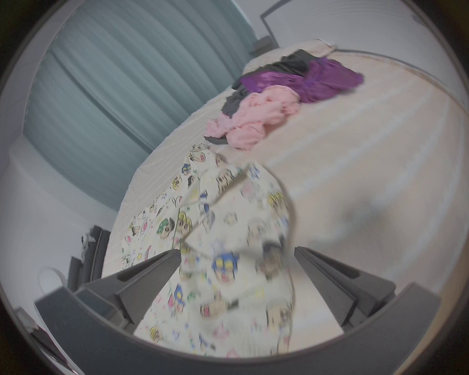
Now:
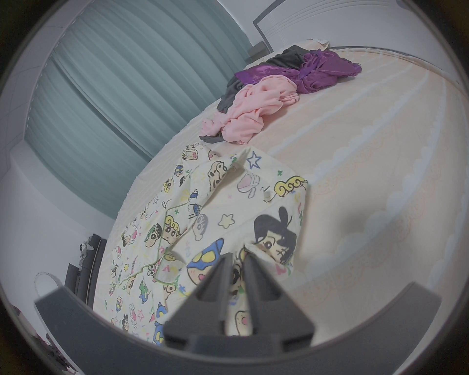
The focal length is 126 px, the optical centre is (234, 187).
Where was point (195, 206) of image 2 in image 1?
[205, 205]
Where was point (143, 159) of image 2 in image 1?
[143, 150]
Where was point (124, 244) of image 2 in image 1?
[134, 234]
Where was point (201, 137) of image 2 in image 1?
[205, 137]
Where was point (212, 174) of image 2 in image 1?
[221, 180]
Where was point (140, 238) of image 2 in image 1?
[152, 230]
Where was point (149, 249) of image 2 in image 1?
[164, 240]
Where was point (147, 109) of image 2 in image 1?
[148, 100]
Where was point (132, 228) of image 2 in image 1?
[140, 220]
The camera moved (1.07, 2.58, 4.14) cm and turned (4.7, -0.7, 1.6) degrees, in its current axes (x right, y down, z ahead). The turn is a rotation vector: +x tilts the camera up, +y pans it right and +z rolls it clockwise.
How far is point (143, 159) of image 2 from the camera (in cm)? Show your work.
Same point in image 1: (143, 150)
Lens distortion: too large to triangulate
Depth ≈ 134.5 cm
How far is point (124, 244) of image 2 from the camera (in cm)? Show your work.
Same point in image 1: (134, 234)
Lens distortion: too large to triangulate
Depth ≈ 33.7 cm
